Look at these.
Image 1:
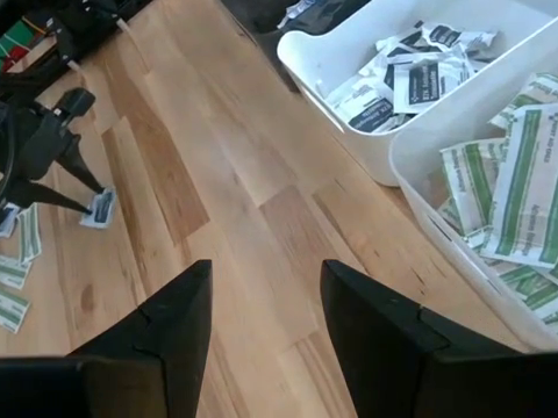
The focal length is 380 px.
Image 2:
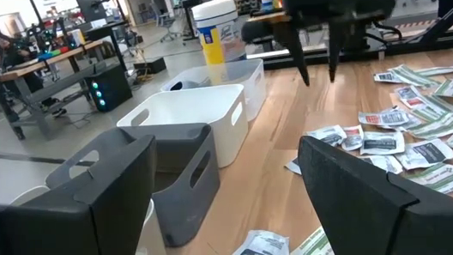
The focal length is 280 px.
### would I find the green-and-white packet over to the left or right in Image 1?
right

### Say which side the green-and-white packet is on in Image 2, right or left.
right

